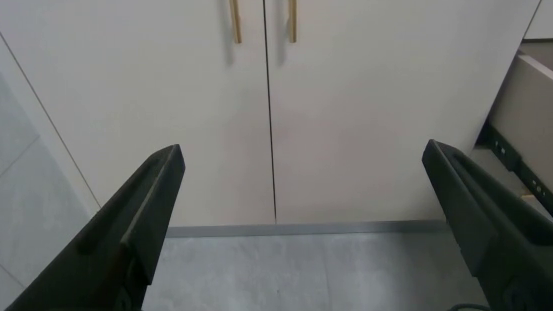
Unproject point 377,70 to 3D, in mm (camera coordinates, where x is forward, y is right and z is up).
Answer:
(529, 161, 136)

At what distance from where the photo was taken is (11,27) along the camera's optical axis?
0.488 meters

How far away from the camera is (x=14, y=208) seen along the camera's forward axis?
547 mm

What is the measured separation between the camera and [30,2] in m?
0.466

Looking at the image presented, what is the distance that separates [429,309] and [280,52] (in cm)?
63.6

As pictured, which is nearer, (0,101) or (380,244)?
(0,101)

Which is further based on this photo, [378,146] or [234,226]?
[234,226]

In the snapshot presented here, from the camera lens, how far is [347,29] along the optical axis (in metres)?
0.488

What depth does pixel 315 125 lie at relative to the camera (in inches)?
23.46

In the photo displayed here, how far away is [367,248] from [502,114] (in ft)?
1.436

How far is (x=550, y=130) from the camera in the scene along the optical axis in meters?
0.465

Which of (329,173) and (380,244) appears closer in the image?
(329,173)

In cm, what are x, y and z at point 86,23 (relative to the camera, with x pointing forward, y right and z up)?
(48.3, -27.7, 19.2)

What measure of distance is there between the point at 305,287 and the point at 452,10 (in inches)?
24.48

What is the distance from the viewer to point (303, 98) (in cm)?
56.1

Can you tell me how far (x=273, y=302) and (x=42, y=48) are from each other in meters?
0.651

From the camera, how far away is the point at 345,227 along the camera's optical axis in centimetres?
85.2

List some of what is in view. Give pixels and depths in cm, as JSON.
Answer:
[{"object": "cabinet doors", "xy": [363, 103], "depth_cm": 56.8}]
